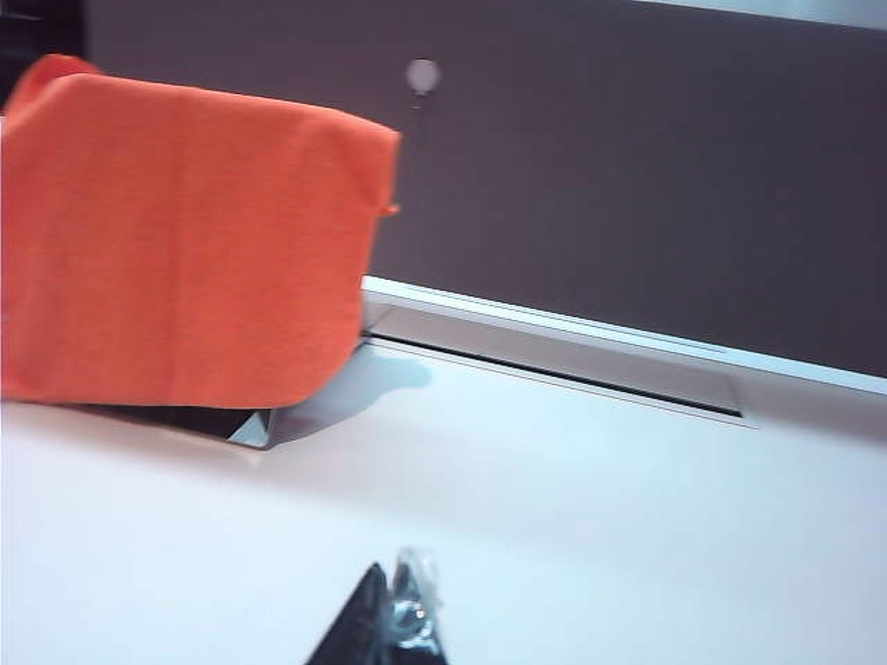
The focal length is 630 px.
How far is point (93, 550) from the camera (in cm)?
33.5
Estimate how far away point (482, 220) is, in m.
0.70
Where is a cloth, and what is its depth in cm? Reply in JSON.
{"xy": [182, 243], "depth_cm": 43.3}
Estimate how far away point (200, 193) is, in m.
0.43
